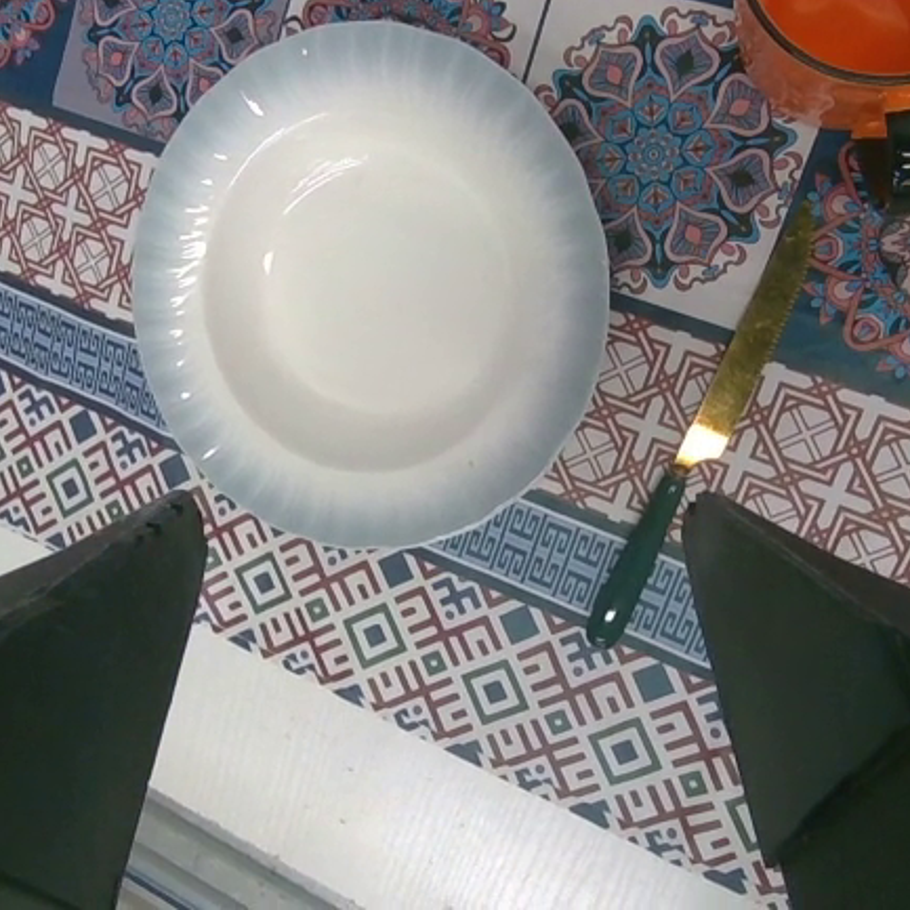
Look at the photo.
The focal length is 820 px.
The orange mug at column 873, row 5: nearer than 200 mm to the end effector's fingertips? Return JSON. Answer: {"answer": false}
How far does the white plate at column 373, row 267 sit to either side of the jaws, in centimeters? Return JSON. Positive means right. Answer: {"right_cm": -3.4}
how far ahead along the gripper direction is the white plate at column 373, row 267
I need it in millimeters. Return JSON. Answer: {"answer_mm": 193}
